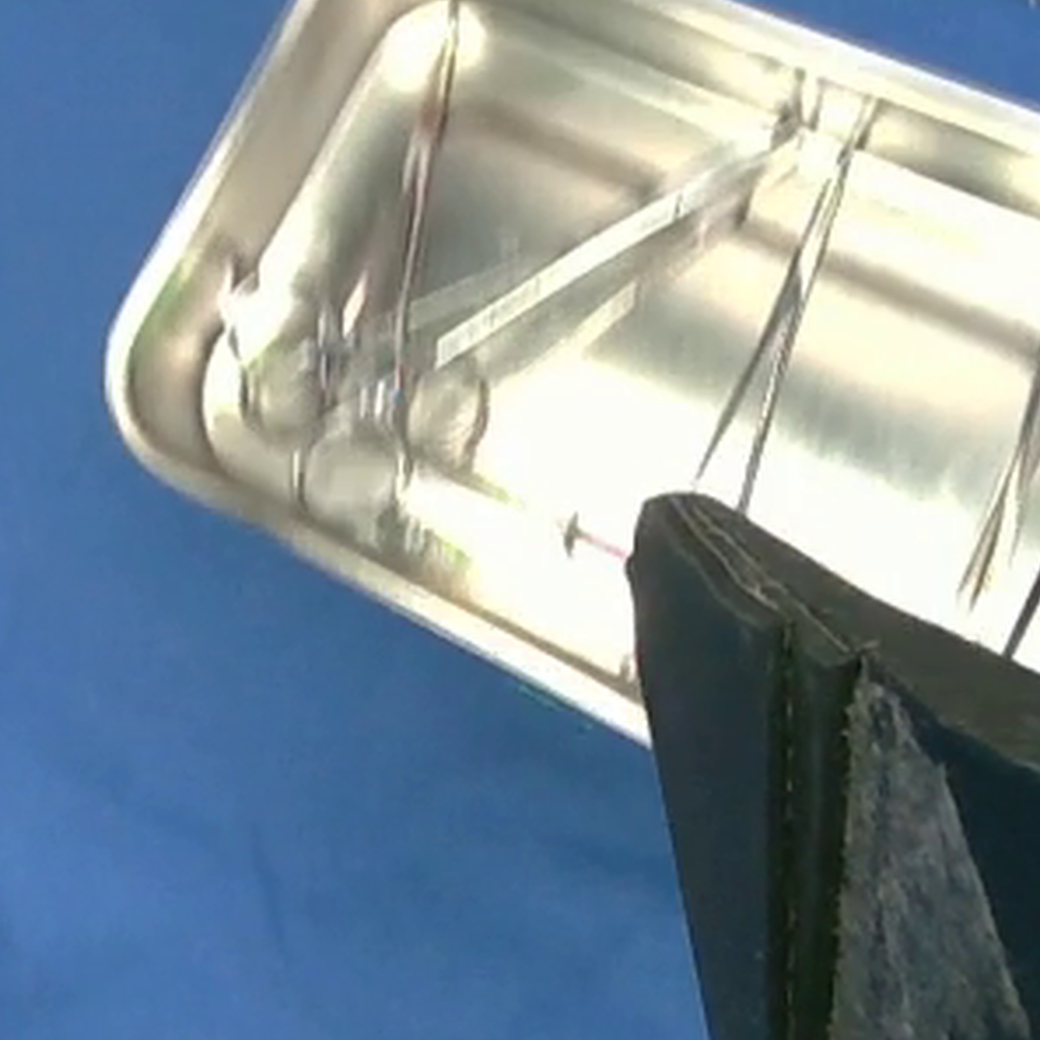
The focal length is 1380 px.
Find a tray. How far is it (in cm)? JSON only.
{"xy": [551, 239], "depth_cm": 36.2}
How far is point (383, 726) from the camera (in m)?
0.343
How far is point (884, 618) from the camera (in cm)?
10.3
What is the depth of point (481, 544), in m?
0.349
